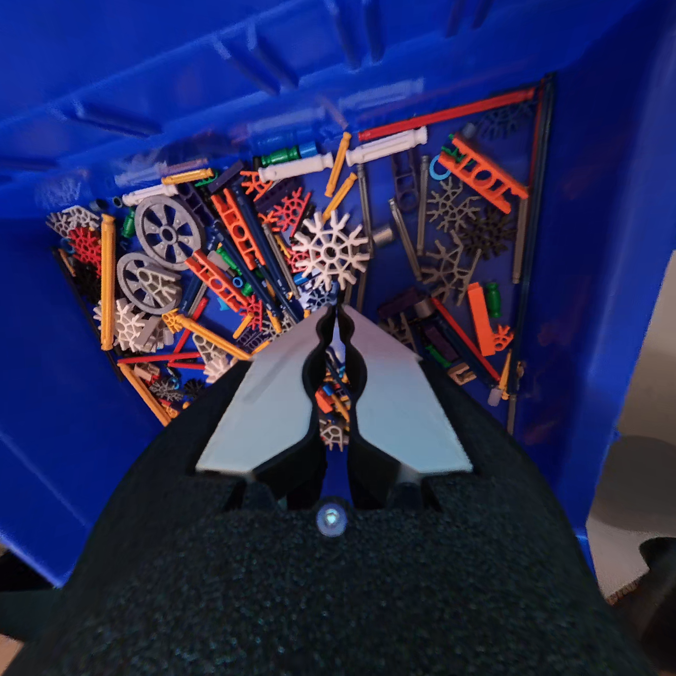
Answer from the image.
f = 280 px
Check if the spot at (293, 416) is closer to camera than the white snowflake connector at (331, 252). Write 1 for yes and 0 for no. 1
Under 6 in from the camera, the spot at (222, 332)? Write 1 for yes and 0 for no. 0
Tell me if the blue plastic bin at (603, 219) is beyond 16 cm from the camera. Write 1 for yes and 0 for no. 0
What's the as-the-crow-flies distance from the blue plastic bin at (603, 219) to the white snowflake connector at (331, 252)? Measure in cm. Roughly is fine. roughly 10 cm
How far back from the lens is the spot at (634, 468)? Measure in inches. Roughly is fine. 7 in from the camera.
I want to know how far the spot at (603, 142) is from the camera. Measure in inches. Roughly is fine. Depth: 3 in.
